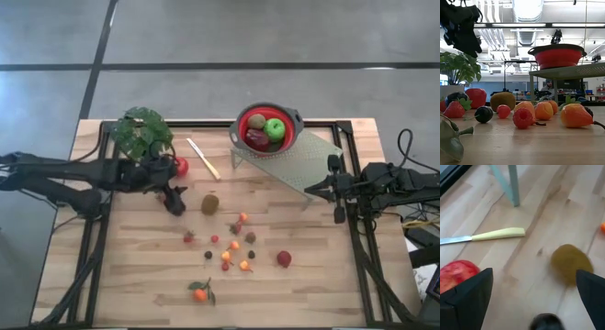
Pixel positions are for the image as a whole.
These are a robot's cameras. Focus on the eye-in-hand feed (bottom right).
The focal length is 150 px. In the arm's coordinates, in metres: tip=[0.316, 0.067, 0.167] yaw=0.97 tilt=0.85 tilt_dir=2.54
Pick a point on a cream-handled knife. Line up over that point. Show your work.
Cream-handled knife: at (473, 237)
Where the gripper would land: (527, 306)
Offset right in the image: about -0.110 m
Offset up in the image: about 0.130 m
Image right, in the arm's axes = (cos(yaw), sin(yaw)) = (cos(0.97), sin(0.97)) = (0.565, 0.825)
Image up, in the arm's axes = (-sin(yaw), cos(yaw)) = (-0.825, 0.565)
Move = offset right * image right + offset up * image up = -0.110 * (0.565, 0.825) + 0.130 * (-0.825, 0.565) = (-0.169, -0.017) m
New position = tip + move = (0.316, 0.067) + (-0.169, -0.017) = (0.147, 0.050) m
Length of the move = sqrt((-0.169)^2 + (-0.017)^2) = 0.170 m
Lined up to begin with (within 0.02 m)? 0.170 >= 0.02, so no
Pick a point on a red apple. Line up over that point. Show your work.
Red apple: at (455, 276)
Where the gripper would land: (527, 306)
Offset right in the image: about -0.104 m
Offset up in the image: about 0.029 m
Image right, in the arm's axes = (cos(yaw), sin(yaw)) = (cos(0.97), sin(0.97)) = (0.565, 0.825)
Image up, in the arm's axes = (-sin(yaw), cos(yaw)) = (-0.825, 0.565)
Move = offset right * image right + offset up * image up = -0.104 * (0.565, 0.825) + 0.029 * (-0.825, 0.565) = (-0.083, -0.069) m
New position = tip + move = (0.316, 0.067) + (-0.083, -0.069) = (0.233, -0.002) m
Length of the move = sqrt((-0.083)^2 + (-0.069)^2) = 0.108 m
Lined up to begin with (within 0.02 m)? 0.108 >= 0.02, so no
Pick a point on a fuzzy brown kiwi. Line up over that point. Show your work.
Fuzzy brown kiwi: at (570, 262)
Where the gripper would land: (527, 306)
Offset right in the image: about 0.067 m
Offset up in the image: about 0.058 m
Image right, in the arm's axes = (cos(yaw), sin(yaw)) = (cos(0.97), sin(0.97)) = (0.565, 0.825)
Image up, in the arm's axes = (-sin(yaw), cos(yaw)) = (-0.825, 0.565)
Move = offset right * image right + offset up * image up = 0.067 * (0.565, 0.825) + 0.058 * (-0.825, 0.565) = (-0.010, 0.088) m
New position = tip + move = (0.316, 0.067) + (-0.010, 0.088) = (0.306, 0.155) m
Length of the move = sqrt((-0.010)^2 + 0.088^2) = 0.089 m
Lined up to begin with (within 0.02 m)? 0.089 >= 0.02, so no
